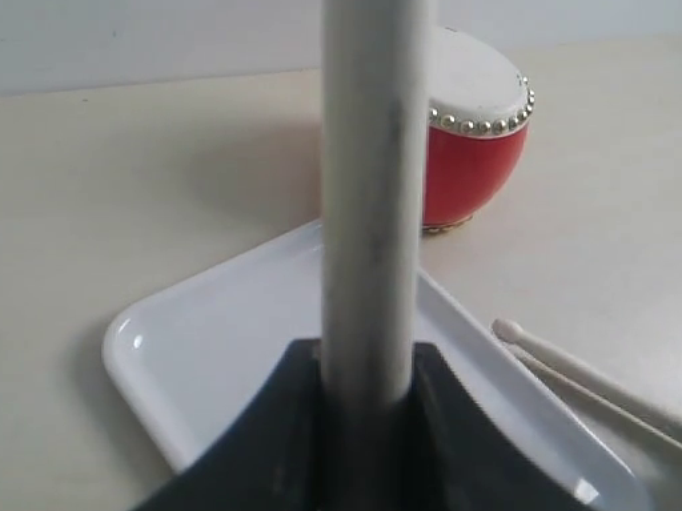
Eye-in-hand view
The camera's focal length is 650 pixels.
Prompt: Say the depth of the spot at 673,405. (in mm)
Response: 438 mm

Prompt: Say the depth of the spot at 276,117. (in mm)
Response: 554 mm

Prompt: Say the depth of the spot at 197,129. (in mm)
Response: 519 mm

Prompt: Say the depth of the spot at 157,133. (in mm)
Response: 504 mm

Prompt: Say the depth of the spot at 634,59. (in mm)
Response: 784 mm

